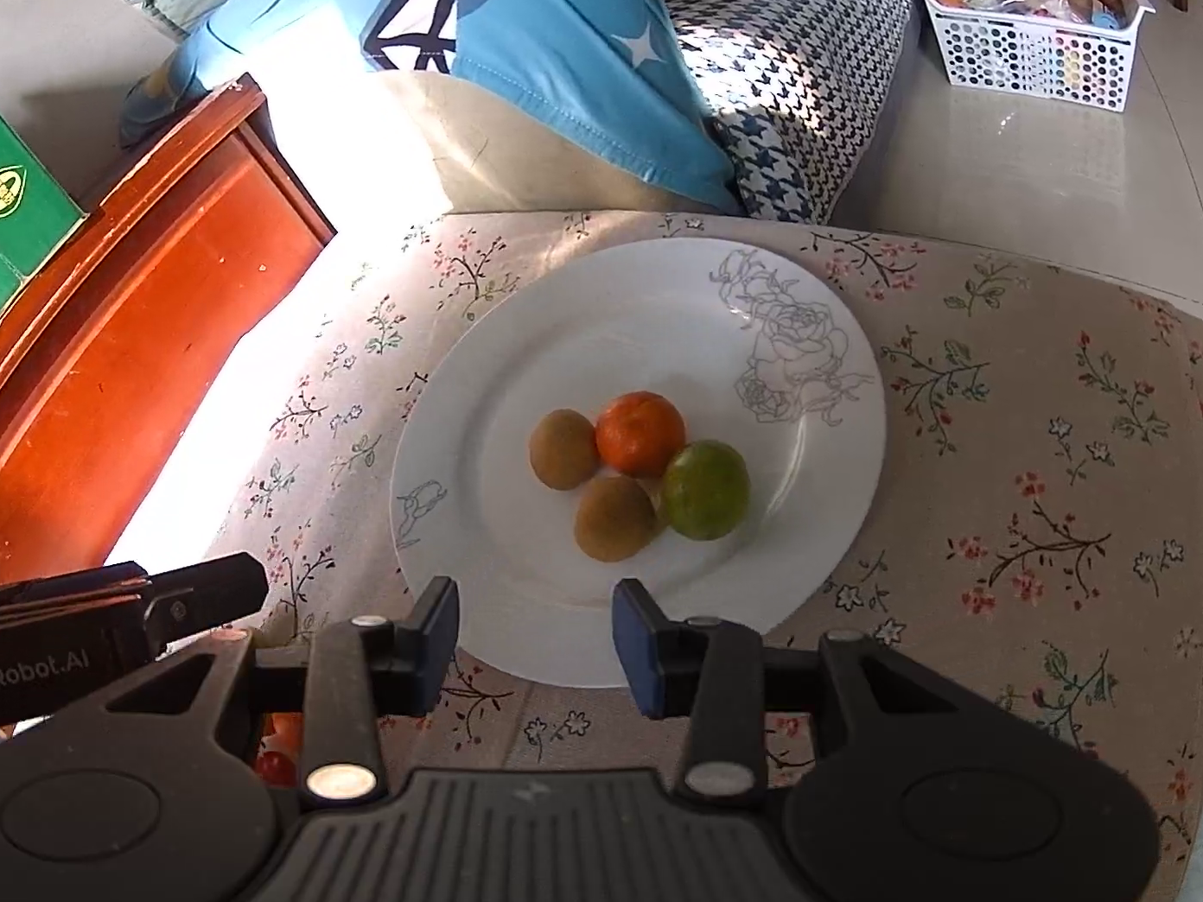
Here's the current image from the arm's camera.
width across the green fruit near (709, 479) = 2.8 centimeters
